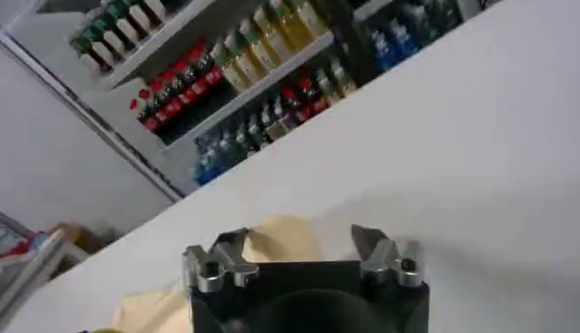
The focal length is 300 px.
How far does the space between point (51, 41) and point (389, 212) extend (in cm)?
148.0

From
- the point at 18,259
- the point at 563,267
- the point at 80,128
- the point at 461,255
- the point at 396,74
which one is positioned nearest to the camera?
the point at 563,267

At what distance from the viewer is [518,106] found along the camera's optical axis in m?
0.25

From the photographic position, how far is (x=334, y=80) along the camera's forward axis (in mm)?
1243

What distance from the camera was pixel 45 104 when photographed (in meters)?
1.93

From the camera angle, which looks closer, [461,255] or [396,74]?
[461,255]

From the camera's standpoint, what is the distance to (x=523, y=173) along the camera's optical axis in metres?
0.21

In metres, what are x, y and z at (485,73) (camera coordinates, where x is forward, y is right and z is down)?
(0.308, 0.202, -0.096)

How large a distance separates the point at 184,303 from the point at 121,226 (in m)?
2.49

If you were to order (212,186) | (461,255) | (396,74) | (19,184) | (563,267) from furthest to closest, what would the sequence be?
(19,184)
(212,186)
(396,74)
(461,255)
(563,267)

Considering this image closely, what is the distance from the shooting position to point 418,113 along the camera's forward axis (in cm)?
32.6

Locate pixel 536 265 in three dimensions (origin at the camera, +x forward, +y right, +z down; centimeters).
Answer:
(16.3, 13.8, 5.5)

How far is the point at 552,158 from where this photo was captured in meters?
0.20

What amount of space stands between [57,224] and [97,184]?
23.17 inches

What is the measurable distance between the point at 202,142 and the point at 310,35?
805 millimetres

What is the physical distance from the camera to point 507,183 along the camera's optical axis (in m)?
0.21

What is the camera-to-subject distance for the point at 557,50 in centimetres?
27.2

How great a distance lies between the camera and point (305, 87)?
4.091 feet

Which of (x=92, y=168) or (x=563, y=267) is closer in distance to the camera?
(x=563, y=267)

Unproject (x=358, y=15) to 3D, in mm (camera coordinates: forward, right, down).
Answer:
(1036, 234, -517)

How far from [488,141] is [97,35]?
139.1 cm

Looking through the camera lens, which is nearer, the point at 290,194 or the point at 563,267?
the point at 563,267

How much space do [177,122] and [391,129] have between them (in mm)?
1185
